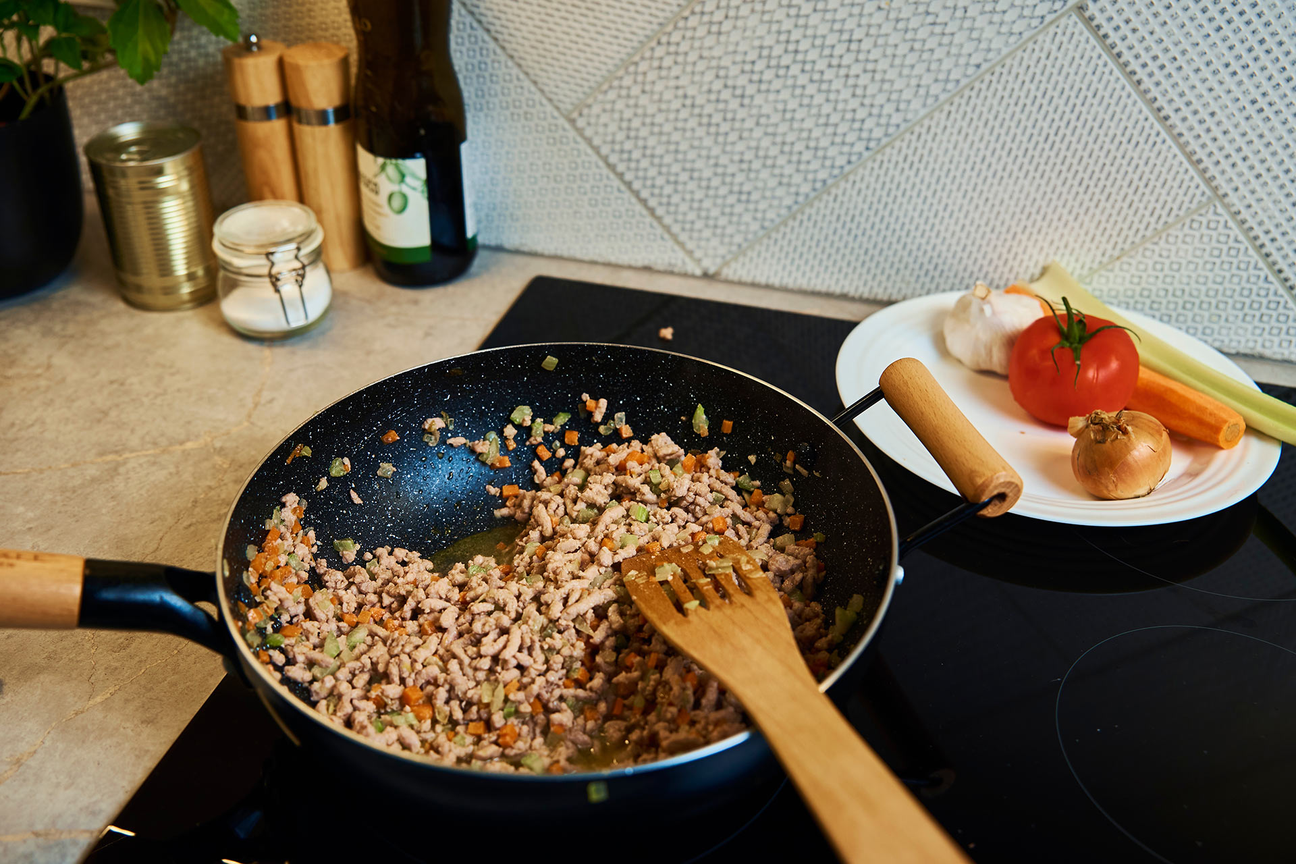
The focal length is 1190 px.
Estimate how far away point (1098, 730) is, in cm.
51.5
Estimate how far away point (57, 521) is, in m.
0.596
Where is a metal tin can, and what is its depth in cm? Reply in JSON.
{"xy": [156, 212], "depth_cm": 71.0}
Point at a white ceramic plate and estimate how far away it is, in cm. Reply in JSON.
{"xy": [1039, 439], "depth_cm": 65.6}
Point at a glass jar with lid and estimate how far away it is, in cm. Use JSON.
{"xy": [271, 268], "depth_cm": 69.2}
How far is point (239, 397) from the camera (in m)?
0.689
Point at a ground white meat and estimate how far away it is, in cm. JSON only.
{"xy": [522, 621], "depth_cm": 53.4}
